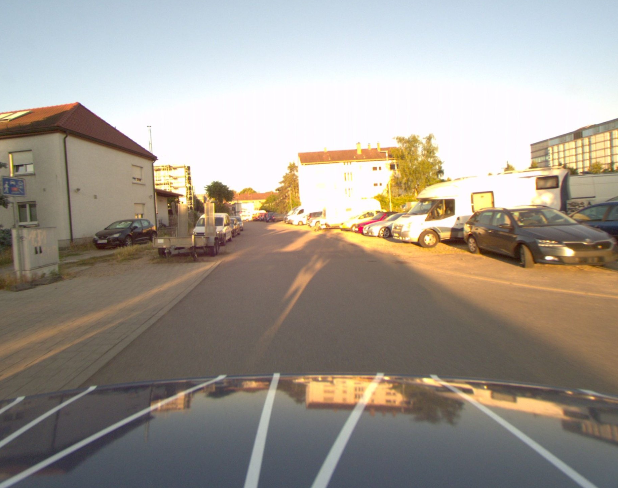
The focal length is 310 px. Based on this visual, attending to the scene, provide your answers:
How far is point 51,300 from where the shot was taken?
6288 millimetres

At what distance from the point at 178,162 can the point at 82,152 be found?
47.3 meters

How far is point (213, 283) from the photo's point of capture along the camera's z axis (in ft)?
25.2

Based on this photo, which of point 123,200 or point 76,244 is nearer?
point 76,244

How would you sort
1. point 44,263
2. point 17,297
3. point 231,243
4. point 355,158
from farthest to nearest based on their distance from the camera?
1. point 355,158
2. point 231,243
3. point 44,263
4. point 17,297

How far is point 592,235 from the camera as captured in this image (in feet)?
25.0

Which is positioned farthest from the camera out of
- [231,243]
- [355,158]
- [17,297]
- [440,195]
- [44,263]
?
[355,158]

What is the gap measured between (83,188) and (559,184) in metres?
21.7

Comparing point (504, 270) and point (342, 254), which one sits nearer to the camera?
point (504, 270)

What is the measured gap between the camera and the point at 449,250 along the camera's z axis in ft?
38.8

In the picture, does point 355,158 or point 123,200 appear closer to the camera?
point 123,200

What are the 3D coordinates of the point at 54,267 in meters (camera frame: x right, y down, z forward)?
(-7.29, 0.68, 8.11)

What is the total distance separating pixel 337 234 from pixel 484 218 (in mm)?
13276

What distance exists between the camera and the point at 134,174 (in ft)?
64.9

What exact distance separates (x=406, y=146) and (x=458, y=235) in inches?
1454

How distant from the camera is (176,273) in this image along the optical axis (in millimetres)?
9037

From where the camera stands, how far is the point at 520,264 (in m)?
8.92

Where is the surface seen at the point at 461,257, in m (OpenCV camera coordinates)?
(4.75, 0.39, 10.31)

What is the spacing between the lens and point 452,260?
9.75m

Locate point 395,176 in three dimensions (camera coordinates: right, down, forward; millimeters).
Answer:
(12509, -10053, 46350)

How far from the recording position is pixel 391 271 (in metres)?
8.72

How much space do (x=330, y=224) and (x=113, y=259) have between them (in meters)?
17.1

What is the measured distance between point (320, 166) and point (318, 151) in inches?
224
